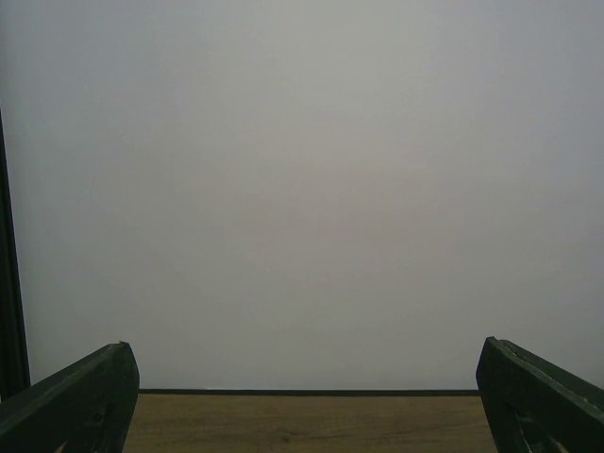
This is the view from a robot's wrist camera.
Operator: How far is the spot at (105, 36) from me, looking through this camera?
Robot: 49.5 cm
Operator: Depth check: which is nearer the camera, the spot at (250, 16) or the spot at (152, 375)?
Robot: the spot at (250, 16)
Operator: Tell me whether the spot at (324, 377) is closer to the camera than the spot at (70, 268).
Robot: nope
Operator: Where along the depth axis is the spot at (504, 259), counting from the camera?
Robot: 65.9 cm
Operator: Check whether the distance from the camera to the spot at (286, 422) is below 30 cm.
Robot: nope
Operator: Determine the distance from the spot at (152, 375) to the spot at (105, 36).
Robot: 53.1 cm
